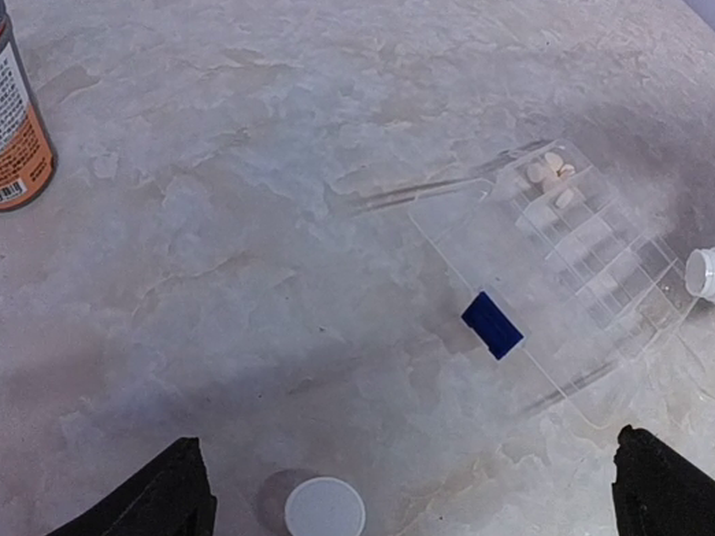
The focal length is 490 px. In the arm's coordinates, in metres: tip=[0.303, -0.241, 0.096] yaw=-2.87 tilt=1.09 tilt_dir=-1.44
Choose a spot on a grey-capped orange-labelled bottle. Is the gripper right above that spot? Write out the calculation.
Grey-capped orange-labelled bottle: pixel (10, 154)
Going straight down, the gripper lands at: (351, 492)
Error right in the picture ≈ -0.167 m
Error up in the picture ≈ 0.110 m
Picture right, in the arm's axes = (cos(yaw), sin(yaw)) = (cos(-2.87), sin(-2.87)) = (-0.963, -0.268)
Picture up, in the arm's axes = (-sin(yaw), cos(yaw)) = (0.268, -0.963)
Move = error right × picture right + error up × picture up = -0.167 × (-0.963, -0.268) + 0.110 × (0.268, -0.963) = (0.190, -0.061) m
New position = tip + move = (0.303, -0.241) + (0.190, -0.061) = (0.493, -0.302) m
Distance to move = √(0.190² + (-0.061)²) = 0.200 m
Lined up (within 0.02 m)? 0.200 ≥ 0.02, so no
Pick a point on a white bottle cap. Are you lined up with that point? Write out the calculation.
White bottle cap: pixel (323, 510)
Going straight down, the gripper lands at: (351, 492)
Error right in the picture ≈ -0.010 m
Error up in the picture ≈ -0.007 m
Picture right, in the arm's axes = (cos(yaw), sin(yaw)) = (cos(-2.87), sin(-2.87)) = (-0.963, -0.268)
Picture up, in the arm's axes = (-sin(yaw), cos(yaw)) = (0.268, -0.963)
Move = error right × picture right + error up × picture up = -0.010 × (-0.963, -0.268) + (-0.007) × (0.268, -0.963) = (0.008, 0.009) m
New position = tip + move = (0.303, -0.241) + (0.008, 0.009) = (0.311, -0.232) m
Distance to move = √(0.008² + 0.009²) = 0.012 m
Lined up (within 0.02 m)? 0.012 < 0.02, so yes
